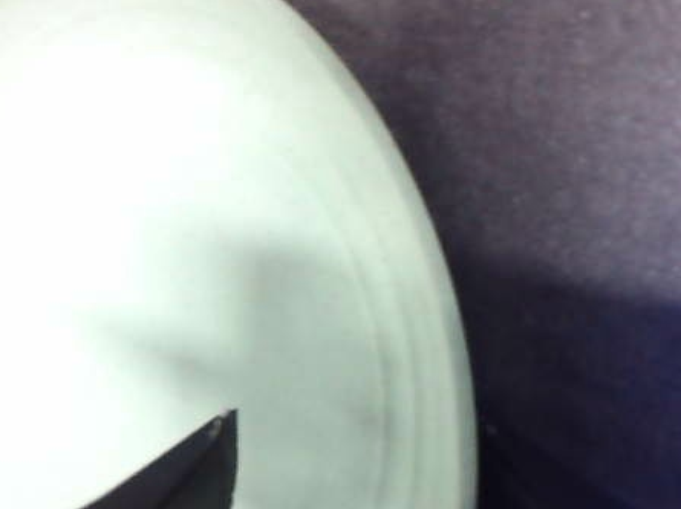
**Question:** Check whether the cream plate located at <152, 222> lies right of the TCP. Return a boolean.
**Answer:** False

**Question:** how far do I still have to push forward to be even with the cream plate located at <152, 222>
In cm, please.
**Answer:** 5.5 cm

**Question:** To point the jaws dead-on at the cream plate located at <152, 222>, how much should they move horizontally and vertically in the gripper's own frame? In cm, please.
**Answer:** 5.0 cm left, 2.7 cm up

